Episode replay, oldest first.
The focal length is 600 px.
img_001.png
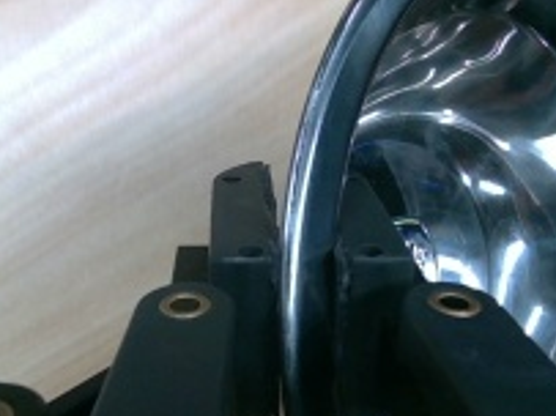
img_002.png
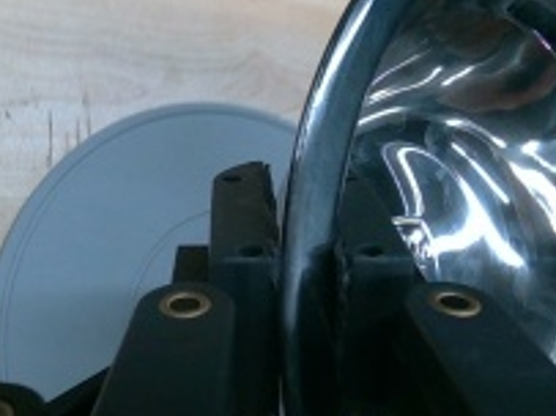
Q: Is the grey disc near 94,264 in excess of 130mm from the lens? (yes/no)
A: Yes.
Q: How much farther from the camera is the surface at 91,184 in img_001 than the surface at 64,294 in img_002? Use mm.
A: 30
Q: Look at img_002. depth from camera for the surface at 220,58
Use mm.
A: 222
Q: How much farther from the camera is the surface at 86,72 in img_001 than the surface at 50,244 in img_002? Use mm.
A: 40
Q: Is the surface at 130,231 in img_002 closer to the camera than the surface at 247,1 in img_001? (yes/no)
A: Yes.
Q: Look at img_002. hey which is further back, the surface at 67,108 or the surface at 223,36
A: surface at 223,36
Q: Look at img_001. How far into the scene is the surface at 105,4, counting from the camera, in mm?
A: 217
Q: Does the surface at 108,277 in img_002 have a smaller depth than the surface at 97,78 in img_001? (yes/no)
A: Yes.
